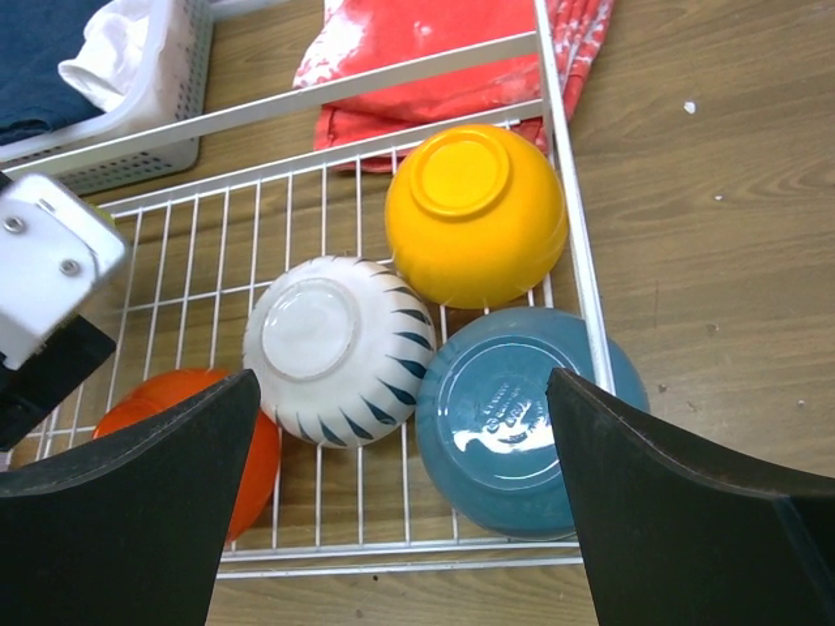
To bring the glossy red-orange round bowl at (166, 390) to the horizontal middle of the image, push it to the right.
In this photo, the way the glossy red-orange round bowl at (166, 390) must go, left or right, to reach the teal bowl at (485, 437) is right.
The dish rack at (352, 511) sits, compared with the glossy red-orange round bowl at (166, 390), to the right in the photo.
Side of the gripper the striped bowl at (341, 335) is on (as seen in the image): left
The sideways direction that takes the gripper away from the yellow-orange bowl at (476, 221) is left.
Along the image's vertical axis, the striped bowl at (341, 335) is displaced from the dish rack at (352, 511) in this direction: up.
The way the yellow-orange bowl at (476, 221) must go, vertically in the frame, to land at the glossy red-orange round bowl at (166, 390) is down.
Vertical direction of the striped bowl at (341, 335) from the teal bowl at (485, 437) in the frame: up
